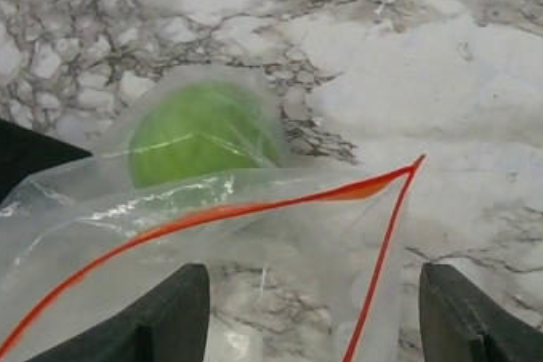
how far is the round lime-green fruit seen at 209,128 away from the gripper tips Around 17.0 cm.
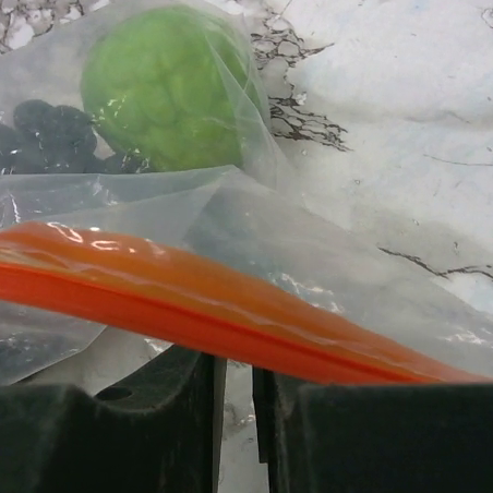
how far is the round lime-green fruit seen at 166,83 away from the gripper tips Around 8.7 cm.
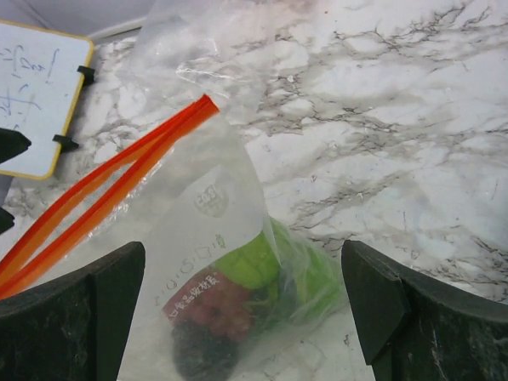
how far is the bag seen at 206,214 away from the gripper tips Around 6.2 cm.
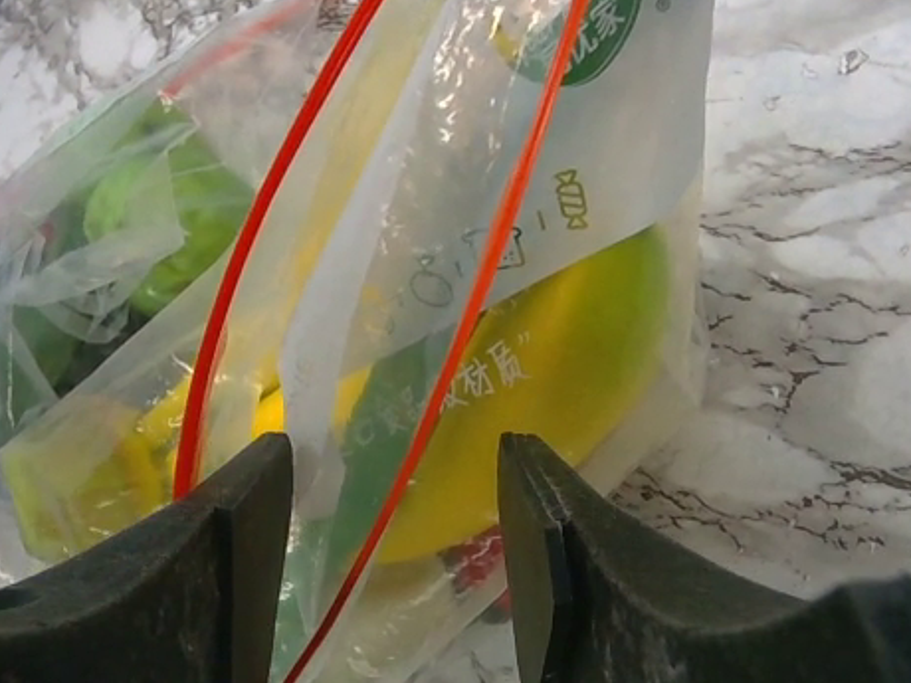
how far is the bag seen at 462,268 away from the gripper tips Around 3.8 cm.
